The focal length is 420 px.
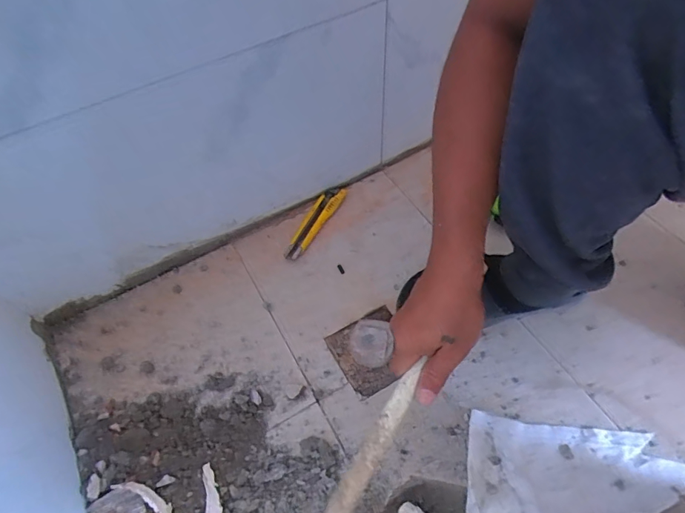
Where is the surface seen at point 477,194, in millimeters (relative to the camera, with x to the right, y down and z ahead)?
(123, -57, 381)

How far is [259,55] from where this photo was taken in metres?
0.49

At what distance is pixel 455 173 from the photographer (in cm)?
39.0

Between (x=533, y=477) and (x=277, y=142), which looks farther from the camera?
(x=277, y=142)

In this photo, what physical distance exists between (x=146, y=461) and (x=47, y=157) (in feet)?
1.22

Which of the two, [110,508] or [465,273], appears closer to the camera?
[465,273]

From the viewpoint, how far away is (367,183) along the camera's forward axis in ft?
2.46

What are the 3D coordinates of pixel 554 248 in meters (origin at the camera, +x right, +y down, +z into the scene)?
(0.204, -0.008, 0.402)

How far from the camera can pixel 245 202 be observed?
653mm

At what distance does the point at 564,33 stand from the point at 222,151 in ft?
1.39

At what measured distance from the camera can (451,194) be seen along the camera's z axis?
15.35 inches

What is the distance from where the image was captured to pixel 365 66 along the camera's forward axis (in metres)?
0.58

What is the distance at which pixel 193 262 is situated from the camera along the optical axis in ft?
2.25

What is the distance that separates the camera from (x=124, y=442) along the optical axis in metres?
0.52

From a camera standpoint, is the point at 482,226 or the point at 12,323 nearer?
the point at 482,226

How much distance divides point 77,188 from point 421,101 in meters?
0.51

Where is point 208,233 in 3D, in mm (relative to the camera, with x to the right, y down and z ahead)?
(-215, -36, 668)

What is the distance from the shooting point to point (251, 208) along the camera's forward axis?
2.207 ft

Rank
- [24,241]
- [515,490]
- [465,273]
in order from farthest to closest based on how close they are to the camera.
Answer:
[24,241], [515,490], [465,273]

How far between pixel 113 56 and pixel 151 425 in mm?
443

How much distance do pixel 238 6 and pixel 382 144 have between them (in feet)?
1.12

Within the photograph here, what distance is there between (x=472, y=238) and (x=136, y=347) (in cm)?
50.3

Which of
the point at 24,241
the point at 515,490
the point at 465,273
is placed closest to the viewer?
the point at 465,273
